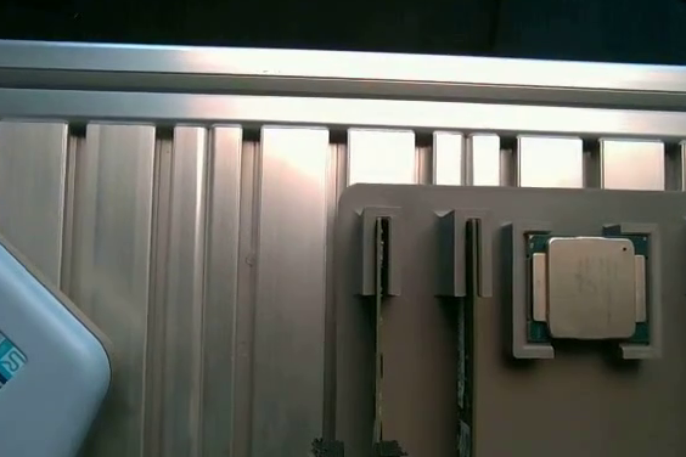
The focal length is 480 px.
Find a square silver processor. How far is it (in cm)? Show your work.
Pixel: (592, 276)
Edges: (590, 237), (590, 339)
Size in pixels = 339 - 237 = 102 px
Actual size ≈ 4.3 cm
Distance from the camera = focal length · actual size / size in pixels = 480 · 4.3 / 102 = 20.2 cm
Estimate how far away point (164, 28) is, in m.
1.062
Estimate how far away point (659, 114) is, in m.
0.228
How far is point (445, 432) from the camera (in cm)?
20.9
